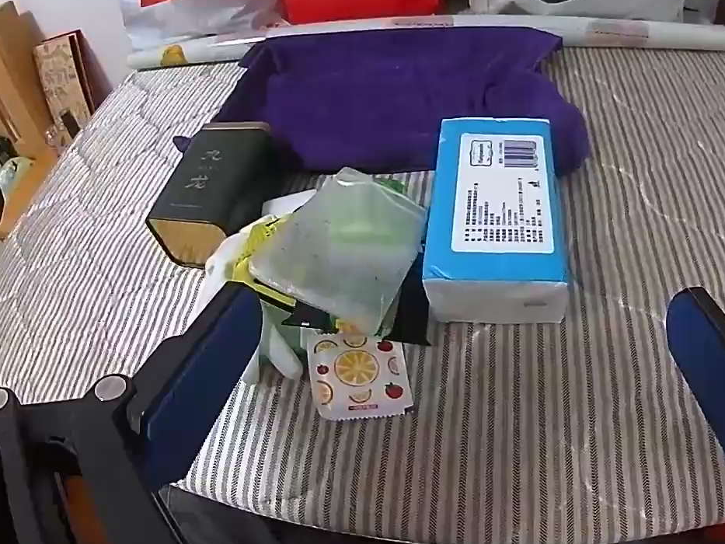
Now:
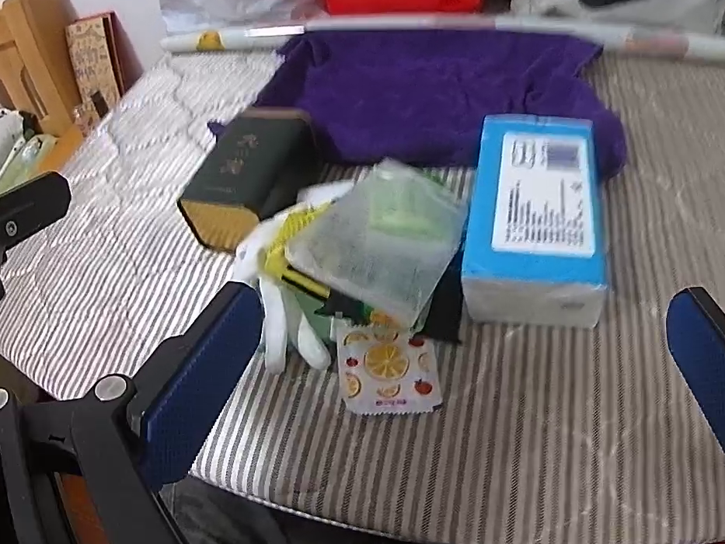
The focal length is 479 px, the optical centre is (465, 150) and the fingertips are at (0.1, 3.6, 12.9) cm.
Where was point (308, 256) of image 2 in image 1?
[272, 268]
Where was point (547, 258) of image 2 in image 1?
[507, 257]
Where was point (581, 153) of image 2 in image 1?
[539, 150]
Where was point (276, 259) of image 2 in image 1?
[241, 273]
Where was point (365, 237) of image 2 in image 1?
[327, 246]
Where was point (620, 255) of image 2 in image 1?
[584, 249]
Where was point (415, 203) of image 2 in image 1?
[374, 209]
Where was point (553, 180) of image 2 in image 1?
[511, 179]
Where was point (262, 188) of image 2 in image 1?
[227, 202]
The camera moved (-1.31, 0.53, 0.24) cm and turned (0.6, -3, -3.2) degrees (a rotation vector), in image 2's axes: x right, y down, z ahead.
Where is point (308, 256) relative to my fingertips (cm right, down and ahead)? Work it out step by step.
Same point in image 1: (272, 268)
Lens distortion: too large to triangulate
Depth ~ 26.2 cm
Right of the camera ~ -9.1 cm
Down from the camera ~ 6.1 cm
From the fingertips = (right, down, depth) - fingertips = (-9.1, 6.1, 26.2) - (0.1, 3.6, 12.9) = (-9.2, 2.5, 13.3) cm
Would closing now pinch that exact spot? no
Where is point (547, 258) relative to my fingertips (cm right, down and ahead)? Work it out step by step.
Same point in image 1: (507, 257)
Lens distortion: too large to triangulate
Depth ~ 28.3 cm
Right of the camera ~ 5.0 cm
Down from the camera ~ 6.6 cm
From the fingertips = (right, down, depth) - fingertips = (5.0, 6.6, 28.3) - (0.1, 3.6, 12.9) = (4.9, 3.0, 15.4) cm
Would closing now pinch that exact spot? no
